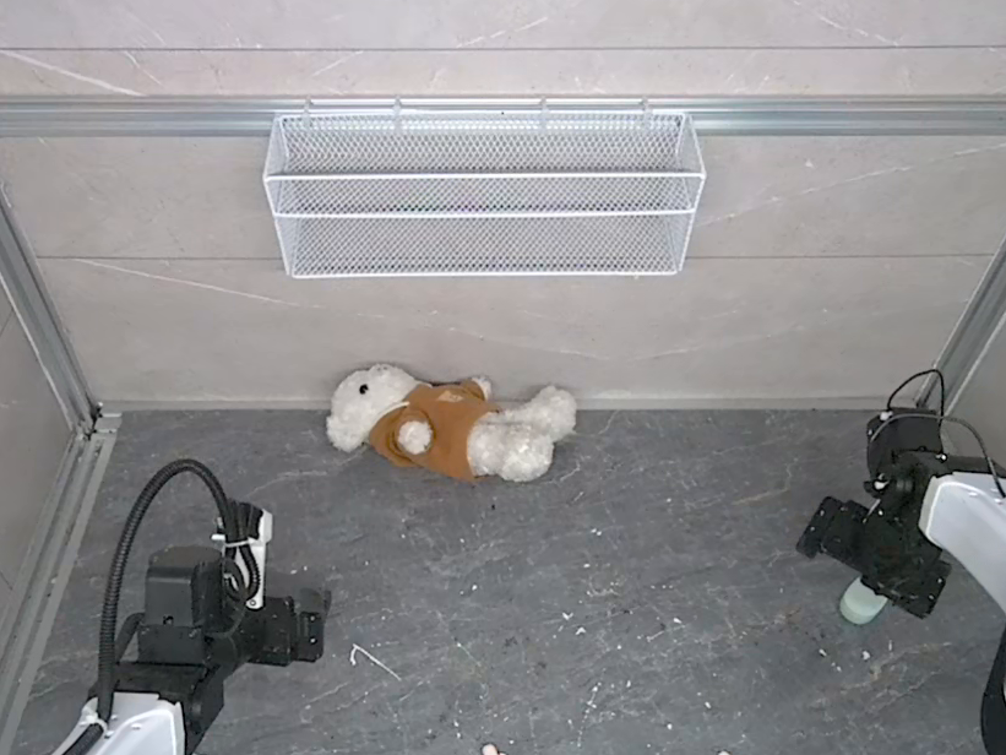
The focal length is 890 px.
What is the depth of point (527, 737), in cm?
93.0
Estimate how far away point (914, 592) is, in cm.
88.0
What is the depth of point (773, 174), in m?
1.004
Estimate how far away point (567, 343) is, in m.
1.192
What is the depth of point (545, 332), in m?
1.180
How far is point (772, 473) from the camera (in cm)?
116.0
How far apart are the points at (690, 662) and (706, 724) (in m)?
0.072
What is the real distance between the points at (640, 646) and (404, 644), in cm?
26.4
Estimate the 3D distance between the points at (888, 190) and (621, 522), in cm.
48.9
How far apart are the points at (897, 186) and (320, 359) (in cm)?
73.4
